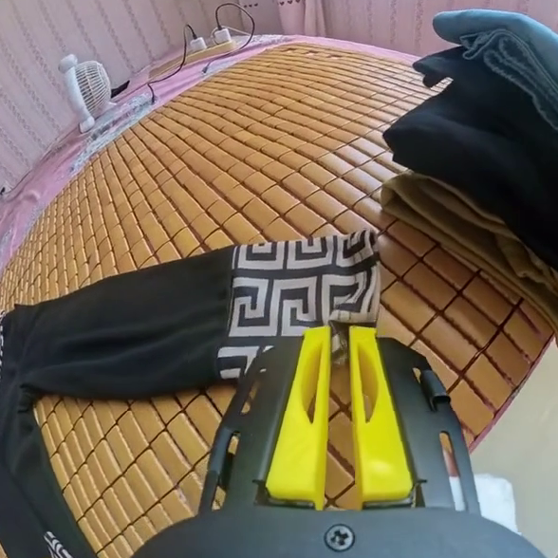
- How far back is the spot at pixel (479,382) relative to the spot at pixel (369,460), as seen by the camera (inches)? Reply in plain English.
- The camera's distance to the spot at pixel (479,382) is greater than its distance to the spot at pixel (369,460) by 2.4 inches.
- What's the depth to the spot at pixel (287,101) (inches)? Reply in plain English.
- The image puts the spot at pixel (287,101) at a depth of 13.8 inches.
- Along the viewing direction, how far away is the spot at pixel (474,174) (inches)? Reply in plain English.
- The scene depth at the spot at pixel (474,174) is 4.5 inches.
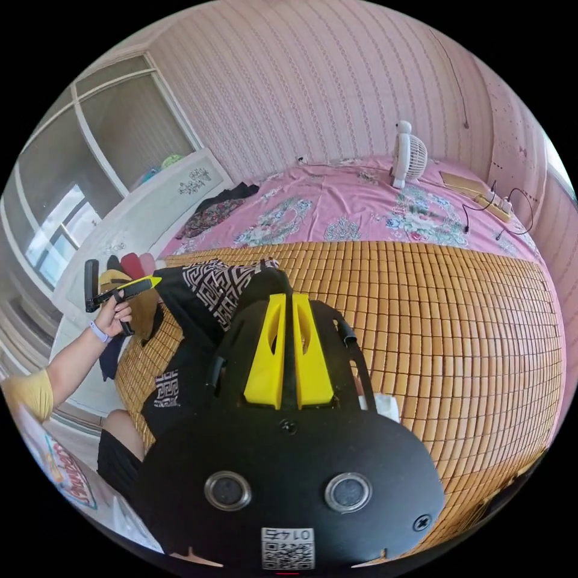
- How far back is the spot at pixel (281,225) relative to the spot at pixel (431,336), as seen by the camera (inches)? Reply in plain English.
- The camera's distance to the spot at pixel (281,225) is greater than its distance to the spot at pixel (431,336) by 15.1 inches.
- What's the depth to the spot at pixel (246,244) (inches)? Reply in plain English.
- The image puts the spot at pixel (246,244) at a depth of 25.2 inches.
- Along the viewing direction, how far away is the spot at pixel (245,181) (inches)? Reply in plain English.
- The scene depth at the spot at pixel (245,181) is 52.2 inches.
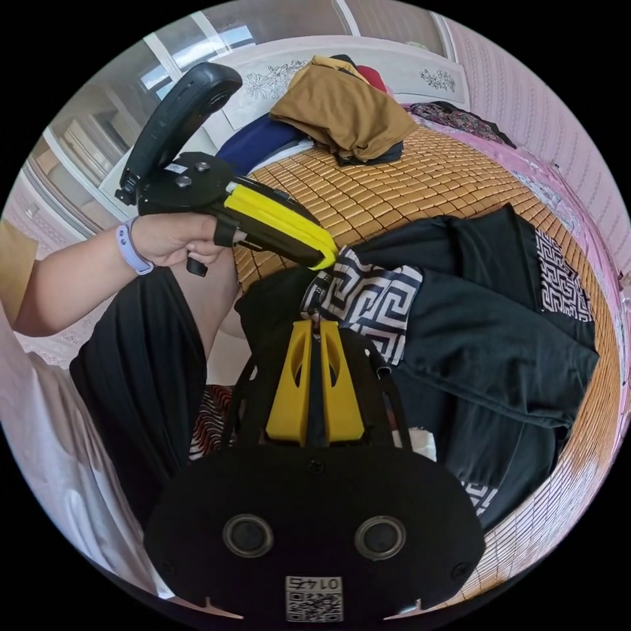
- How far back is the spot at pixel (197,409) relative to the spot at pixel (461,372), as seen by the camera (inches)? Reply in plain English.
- The camera's distance to the spot at pixel (197,409) is greater than its distance to the spot at pixel (461,372) by 3.4 inches.
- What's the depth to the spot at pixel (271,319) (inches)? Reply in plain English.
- The image puts the spot at pixel (271,319) at a depth of 8.6 inches.
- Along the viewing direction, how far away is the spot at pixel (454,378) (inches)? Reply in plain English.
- The scene depth at the spot at pixel (454,378) is 5.9 inches.
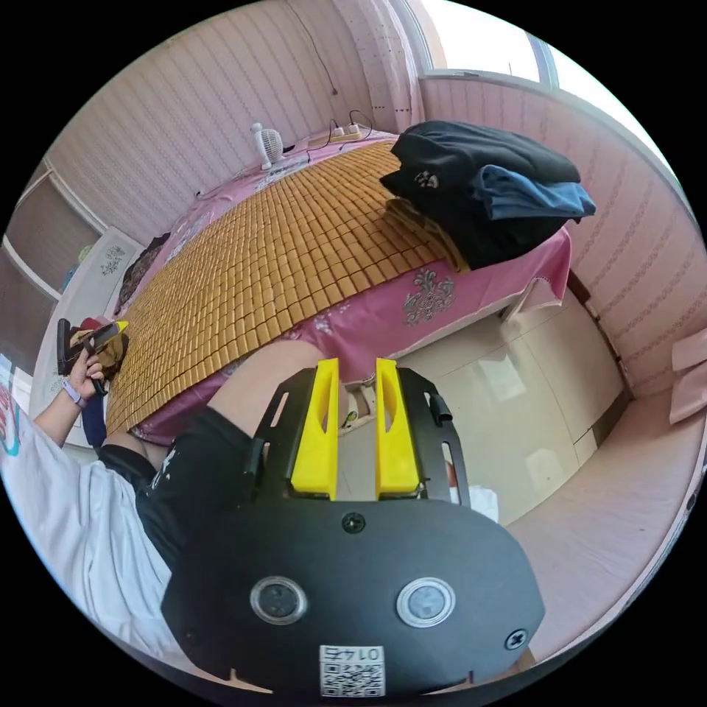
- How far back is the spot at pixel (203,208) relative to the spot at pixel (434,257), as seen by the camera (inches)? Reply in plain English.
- The camera's distance to the spot at pixel (203,208) is greater than its distance to the spot at pixel (434,257) by 22.5 inches.
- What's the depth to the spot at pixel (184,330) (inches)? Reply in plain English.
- The image puts the spot at pixel (184,330) at a depth of 14.3 inches.
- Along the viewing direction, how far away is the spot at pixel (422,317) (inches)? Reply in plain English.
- The scene depth at the spot at pixel (422,317) is 14.0 inches.
